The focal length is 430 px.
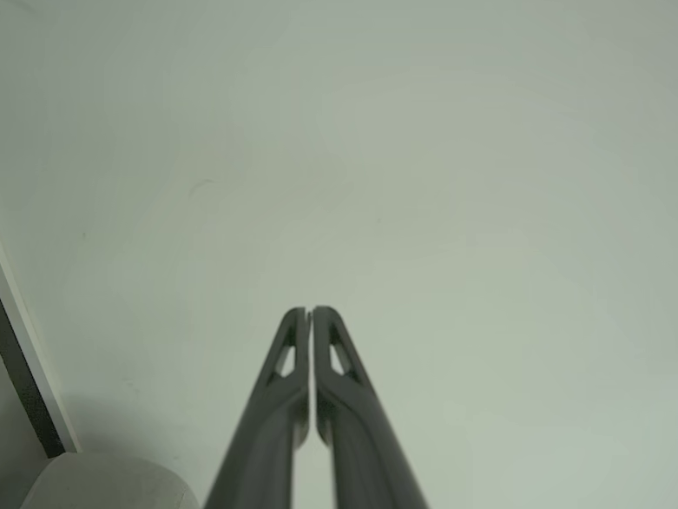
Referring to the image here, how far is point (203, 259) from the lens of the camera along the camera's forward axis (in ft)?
2.005

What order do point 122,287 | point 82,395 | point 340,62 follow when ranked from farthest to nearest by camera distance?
point 82,395 > point 122,287 > point 340,62

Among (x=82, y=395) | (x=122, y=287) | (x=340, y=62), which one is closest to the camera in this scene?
(x=340, y=62)

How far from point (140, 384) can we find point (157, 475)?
0.159 meters

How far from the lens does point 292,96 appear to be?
0.528m

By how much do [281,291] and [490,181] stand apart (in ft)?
1.091

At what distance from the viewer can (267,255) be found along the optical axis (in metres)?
0.617

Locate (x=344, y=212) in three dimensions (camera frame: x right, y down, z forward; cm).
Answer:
(0.6, -5.8, 59.8)

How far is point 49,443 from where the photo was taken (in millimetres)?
740

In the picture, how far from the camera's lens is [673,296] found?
694 mm

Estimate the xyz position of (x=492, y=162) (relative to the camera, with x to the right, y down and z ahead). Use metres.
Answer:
(0.200, -0.120, 0.587)

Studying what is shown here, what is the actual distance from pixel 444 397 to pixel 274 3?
659 mm

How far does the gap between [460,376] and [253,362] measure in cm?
35.9

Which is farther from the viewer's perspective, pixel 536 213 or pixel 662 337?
pixel 662 337

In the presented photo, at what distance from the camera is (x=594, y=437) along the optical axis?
2.688 feet

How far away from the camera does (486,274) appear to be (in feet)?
2.163

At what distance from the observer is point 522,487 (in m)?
0.878

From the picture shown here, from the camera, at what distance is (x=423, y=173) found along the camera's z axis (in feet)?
1.917

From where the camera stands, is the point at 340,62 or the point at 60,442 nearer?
the point at 340,62

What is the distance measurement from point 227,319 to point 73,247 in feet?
0.818

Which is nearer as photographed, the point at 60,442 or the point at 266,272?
the point at 266,272

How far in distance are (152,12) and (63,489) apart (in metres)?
0.661

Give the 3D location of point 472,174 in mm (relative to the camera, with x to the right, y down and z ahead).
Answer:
(176, -106, 590)
